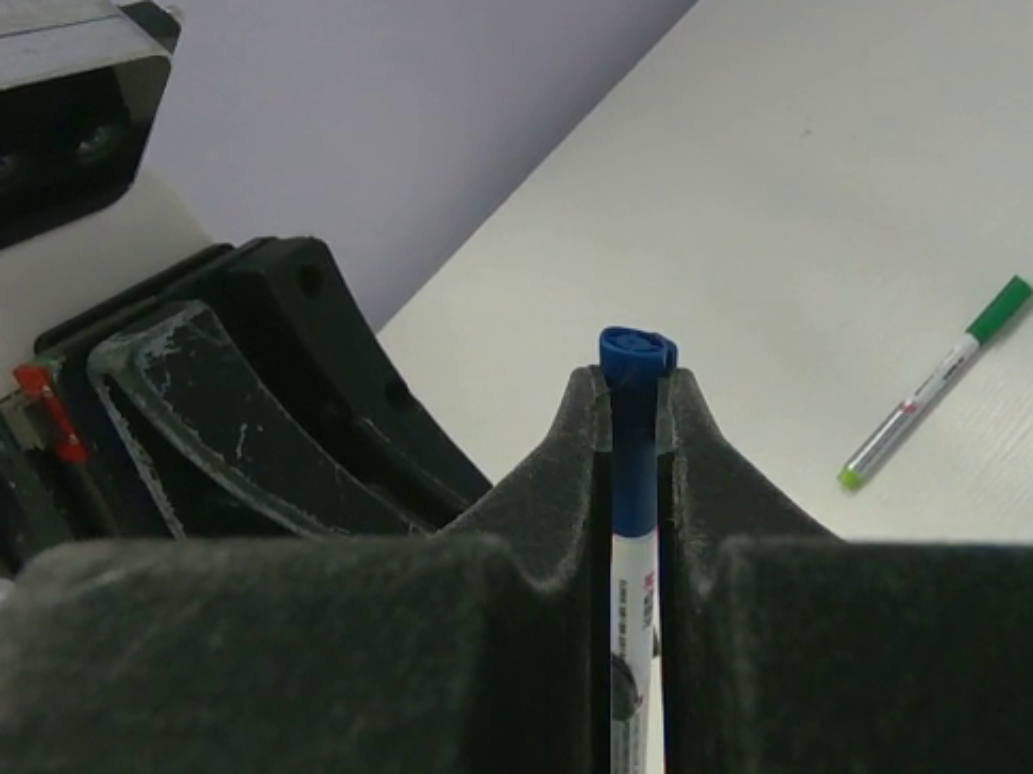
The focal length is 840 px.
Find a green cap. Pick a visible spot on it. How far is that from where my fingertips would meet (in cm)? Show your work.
Where the fingertips would meet: pixel (637, 386), depth: about 15.0 cm
Green cap: pixel (1016, 295), depth: about 42.8 cm
Forward = object depth - fingertip depth = 42.8 - 15.0 = 27.8 cm
Right of the fingertips: about 19.2 cm
Down from the fingertips: about -1.7 cm
Straight-line distance = sqrt(forward^2 + right^2 + down^2) = sqrt(27.8^2 + 19.2^2 + (-1.7)^2) = 33.8 cm
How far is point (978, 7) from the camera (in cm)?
57.3
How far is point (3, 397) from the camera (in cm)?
14.8
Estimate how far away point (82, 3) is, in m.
0.141
